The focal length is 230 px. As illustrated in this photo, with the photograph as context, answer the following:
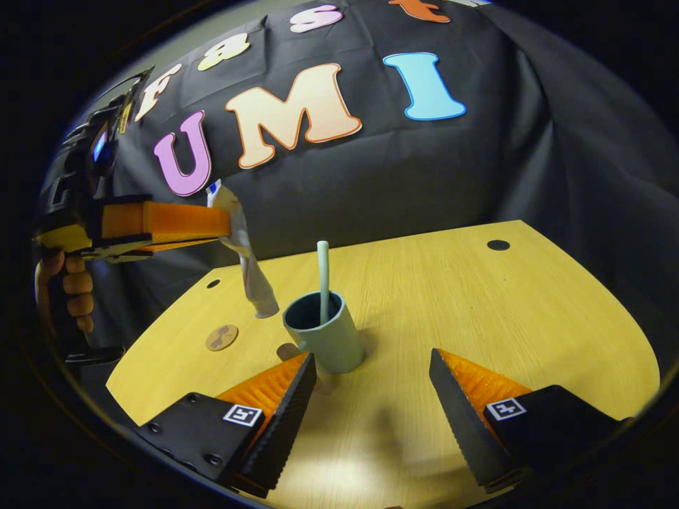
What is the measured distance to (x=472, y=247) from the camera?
463 mm

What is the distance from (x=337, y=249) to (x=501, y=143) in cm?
61.3

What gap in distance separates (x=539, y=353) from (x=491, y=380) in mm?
188

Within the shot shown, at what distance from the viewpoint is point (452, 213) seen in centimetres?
57.8

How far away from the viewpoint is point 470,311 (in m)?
0.285

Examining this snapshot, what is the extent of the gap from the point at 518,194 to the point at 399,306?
1.816ft

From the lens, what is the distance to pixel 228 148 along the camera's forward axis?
0.560 m

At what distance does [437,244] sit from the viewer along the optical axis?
1.722 feet

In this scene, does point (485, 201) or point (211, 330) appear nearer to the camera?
point (211, 330)

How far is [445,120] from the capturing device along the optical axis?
455 millimetres

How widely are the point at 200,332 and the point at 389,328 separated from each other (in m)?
0.414

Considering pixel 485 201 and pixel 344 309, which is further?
pixel 485 201

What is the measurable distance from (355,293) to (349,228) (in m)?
0.282

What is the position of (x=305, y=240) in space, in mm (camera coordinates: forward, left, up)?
(693, 106, 51)

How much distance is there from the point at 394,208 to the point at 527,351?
1.684 feet

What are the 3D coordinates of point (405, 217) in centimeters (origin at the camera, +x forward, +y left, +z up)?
(60.9, -18.3, 12.0)

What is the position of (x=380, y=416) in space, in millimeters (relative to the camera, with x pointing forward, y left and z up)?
(178, -35, -192)

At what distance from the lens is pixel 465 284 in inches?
13.71

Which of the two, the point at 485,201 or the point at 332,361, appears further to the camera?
the point at 485,201

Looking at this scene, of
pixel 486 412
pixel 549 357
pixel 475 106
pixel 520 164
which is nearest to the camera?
pixel 486 412

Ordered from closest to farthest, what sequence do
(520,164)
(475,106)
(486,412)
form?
1. (486,412)
2. (475,106)
3. (520,164)

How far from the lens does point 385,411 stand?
0.182 m

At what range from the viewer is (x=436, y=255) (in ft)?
1.556
